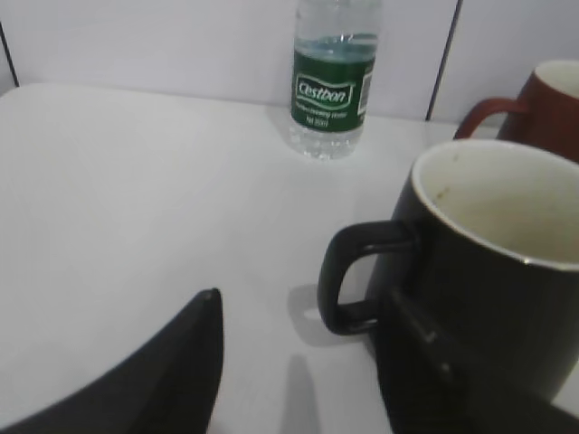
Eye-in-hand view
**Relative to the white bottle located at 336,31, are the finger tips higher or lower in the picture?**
In the picture, the finger tips appear lower than the white bottle located at 336,31.

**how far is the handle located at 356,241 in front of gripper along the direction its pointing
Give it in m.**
The handle located at 356,241: 0.051 metres.

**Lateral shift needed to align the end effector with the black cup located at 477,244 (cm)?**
From here, 5.9 centimetres right.

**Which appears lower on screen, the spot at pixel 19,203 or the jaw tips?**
In the shot, the jaw tips appear lower than the spot at pixel 19,203.

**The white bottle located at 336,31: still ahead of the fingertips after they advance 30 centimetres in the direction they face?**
Nope.

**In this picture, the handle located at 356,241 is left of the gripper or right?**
Looks like right.

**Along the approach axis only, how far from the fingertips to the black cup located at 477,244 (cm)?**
3.5 centimetres in the pointing direction.

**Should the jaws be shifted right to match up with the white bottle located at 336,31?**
Yep.

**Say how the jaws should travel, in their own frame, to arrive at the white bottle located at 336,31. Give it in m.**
It's 0.027 metres right, 0.075 metres up and 0.218 metres forward.

